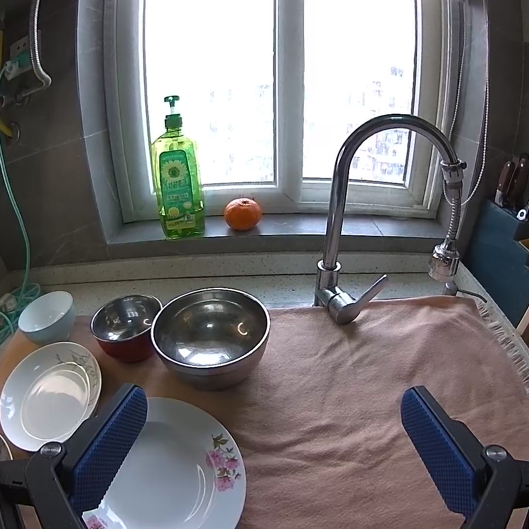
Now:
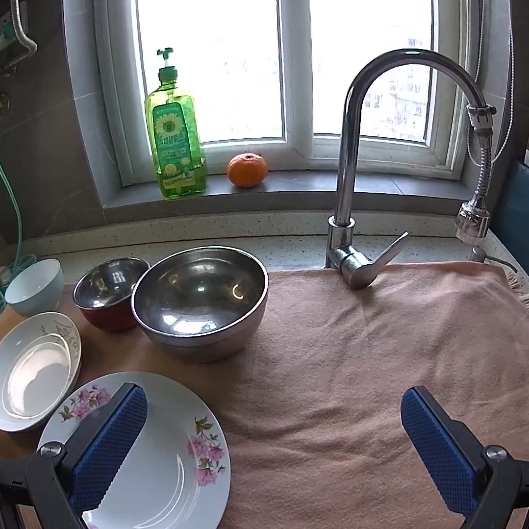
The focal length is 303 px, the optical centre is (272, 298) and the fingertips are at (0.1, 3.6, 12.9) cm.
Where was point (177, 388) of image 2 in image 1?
[194, 411]
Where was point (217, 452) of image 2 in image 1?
[233, 462]
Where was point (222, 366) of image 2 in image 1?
[230, 393]
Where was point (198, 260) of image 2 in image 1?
[207, 300]
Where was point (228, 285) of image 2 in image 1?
[233, 322]
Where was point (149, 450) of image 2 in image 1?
[171, 462]
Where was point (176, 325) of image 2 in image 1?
[192, 357]
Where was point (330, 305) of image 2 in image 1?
[320, 339]
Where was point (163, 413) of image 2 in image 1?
[182, 431]
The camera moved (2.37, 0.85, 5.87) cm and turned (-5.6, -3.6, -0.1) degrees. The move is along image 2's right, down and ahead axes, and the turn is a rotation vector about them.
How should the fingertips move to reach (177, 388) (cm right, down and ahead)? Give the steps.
Same point in image 1: (194, 411)
Lens distortion: small
Corrected for the turn = (194, 411) rotated by (5.6, 3.6, 0.1) degrees = (216, 377)
Parallax in x = 216 - 177 = 39 px
Pixels from centre = 216 - 272 = -56 px
Depth = (focal length · move right - pixels from centre · move ahead) / parallax = (303 · 2.37 - (-56) · 5.87) / 39 = (718.11 - (-328.72)) / 39 = 1046.83 / 39 = 26.8 cm
Right of the camera ≈ -9.0 cm
Down from the camera ≈ 8.6 cm
Offset = (right, down, depth) - fingertips = (-9.0, 8.6, 26.8) - (0.1, 3.6, 12.9) = (-9.1, 5.0, 13.9) cm
Between the fingers? no
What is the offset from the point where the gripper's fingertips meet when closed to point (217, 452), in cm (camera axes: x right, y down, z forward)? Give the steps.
Same point in image 1: (233, 462)
Lens distortion: significant, but it mostly cancels in the depth
Corrected for the turn = (233, 462) rotated by (5.6, 3.6, 0.1) degrees = (253, 425)
Parallax in x = 253 - 217 = 36 px
Pixels from centre = 253 - 272 = -19 px
Depth = (focal length · move right - pixels from centre · move ahead) / parallax = (303 · 2.37 - (-19) · 5.87) / 36 = (718.11 - (-111.53)) / 36 = 829.64 / 36 = 23.0 cm
Right of the camera ≈ -4.7 cm
Down from the camera ≈ 13.1 cm
Offset = (right, down, depth) - fingertips = (-4.7, 13.1, 23.0) - (0.1, 3.6, 12.9) = (-4.8, 9.5, 10.1) cm
Between the fingers? no
